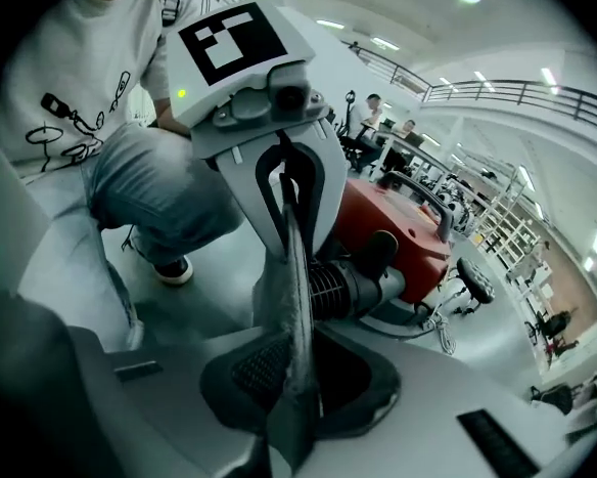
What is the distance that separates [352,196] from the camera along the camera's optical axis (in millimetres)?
178

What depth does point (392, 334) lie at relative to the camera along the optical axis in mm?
157

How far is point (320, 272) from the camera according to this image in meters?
0.132

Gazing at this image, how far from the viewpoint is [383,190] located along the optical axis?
8.59 inches

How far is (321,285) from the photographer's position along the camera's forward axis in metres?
0.124

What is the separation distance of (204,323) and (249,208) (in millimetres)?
448

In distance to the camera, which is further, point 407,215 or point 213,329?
point 213,329

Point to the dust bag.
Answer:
(287, 290)

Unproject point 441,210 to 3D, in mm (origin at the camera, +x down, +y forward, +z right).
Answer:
(-39, 151, 180)

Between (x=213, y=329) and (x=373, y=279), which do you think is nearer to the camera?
(x=373, y=279)

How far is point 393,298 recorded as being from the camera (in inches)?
5.90

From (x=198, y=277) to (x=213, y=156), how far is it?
0.507 metres

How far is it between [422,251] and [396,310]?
0.258 feet

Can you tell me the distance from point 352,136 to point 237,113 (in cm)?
245.9

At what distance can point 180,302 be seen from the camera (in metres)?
0.397

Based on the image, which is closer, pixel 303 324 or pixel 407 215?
pixel 303 324

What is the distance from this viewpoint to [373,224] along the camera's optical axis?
0.157m

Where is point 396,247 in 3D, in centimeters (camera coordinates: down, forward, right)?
(0.6, 11.2, 8.0)
